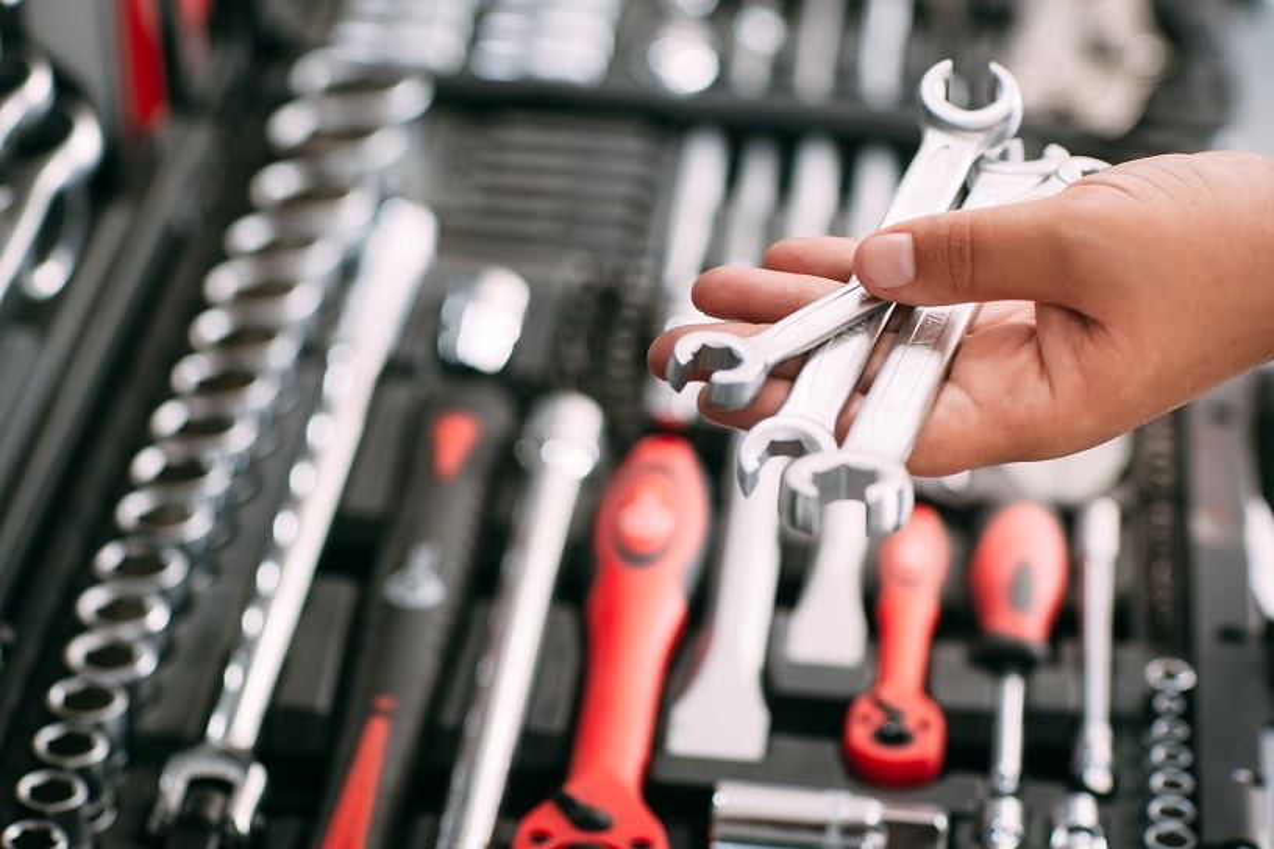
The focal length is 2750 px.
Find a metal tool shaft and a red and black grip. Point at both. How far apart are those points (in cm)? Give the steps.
Metal tool shaft: pixel (1096, 642), depth ≈ 105.7 cm
Red and black grip: pixel (1018, 584), depth ≈ 107.1 cm
Offset in the image plane ≈ 3.5 cm
Depth offset = 107.1 - 105.7 = 1.4 cm
Total distance = sqrt(offset in the image plane^2 + depth offset^2) = sqrt(3.5^2 + 1.4^2) = 3.8 cm
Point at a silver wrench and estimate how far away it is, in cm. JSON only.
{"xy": [911, 376], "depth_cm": 88.5}
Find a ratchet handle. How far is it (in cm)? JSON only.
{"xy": [639, 603], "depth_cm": 106.4}
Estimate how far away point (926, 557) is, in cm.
108.5
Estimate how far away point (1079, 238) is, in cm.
86.2
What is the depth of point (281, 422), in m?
1.149
